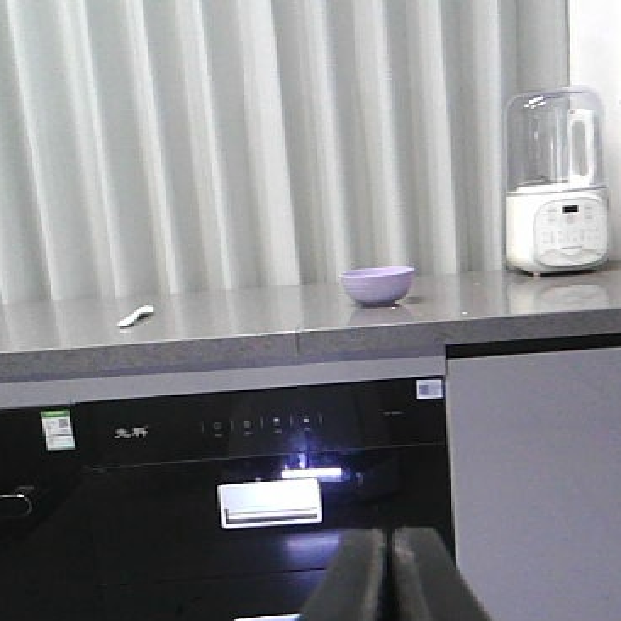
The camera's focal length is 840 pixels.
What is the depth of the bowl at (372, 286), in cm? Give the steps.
Actual size ≈ 11.5 cm
Opposite edges: (343, 286), (409, 286)
Apparent size = 409 − 343 = 66 px
Distance = focal length × actual size ÷ apparent size = 840 × 11.5 ÷ 66 = 146.4 cm
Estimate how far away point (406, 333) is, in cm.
129.0
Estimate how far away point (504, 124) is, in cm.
184.0
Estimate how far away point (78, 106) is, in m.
1.871
